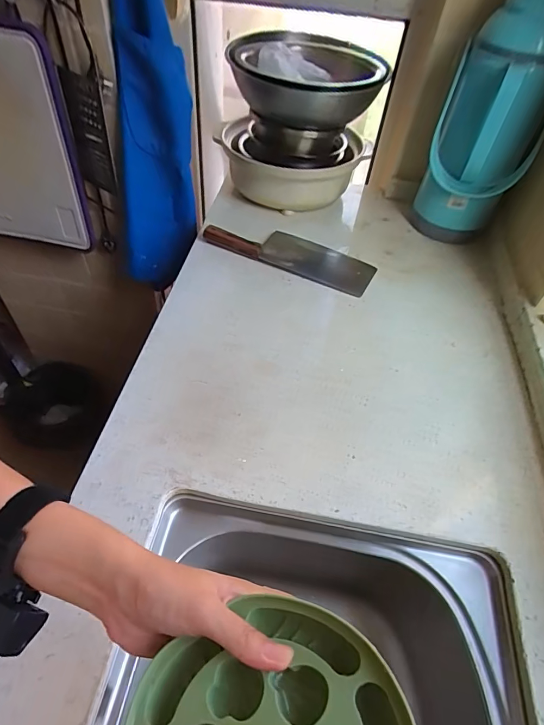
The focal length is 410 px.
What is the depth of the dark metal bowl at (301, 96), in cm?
78.5
